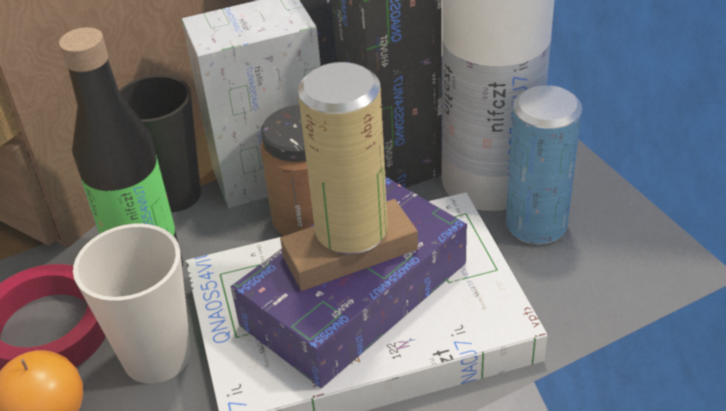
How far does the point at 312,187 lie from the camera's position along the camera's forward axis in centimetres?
66.4

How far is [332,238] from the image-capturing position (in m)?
0.68

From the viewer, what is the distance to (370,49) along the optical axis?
2.538ft

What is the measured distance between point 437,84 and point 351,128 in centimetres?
23.1

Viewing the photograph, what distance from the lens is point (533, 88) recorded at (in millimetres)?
768

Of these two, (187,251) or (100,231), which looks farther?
(187,251)

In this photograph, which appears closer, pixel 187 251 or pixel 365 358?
pixel 365 358

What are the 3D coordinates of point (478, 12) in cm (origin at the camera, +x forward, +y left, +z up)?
(72.9, -8.7, 14.6)

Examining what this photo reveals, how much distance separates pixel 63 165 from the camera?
0.82 meters

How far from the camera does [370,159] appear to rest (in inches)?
25.16

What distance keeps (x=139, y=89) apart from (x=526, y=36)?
340 mm

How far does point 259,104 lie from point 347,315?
0.23m

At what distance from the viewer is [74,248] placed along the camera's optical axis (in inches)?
33.66

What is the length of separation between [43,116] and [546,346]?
17.28 inches

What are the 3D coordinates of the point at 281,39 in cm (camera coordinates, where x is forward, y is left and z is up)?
(78.8, 6.7, 13.5)

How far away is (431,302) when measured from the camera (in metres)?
0.74

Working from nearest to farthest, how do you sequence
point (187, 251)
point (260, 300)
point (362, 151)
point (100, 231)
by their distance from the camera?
point (362, 151)
point (260, 300)
point (100, 231)
point (187, 251)
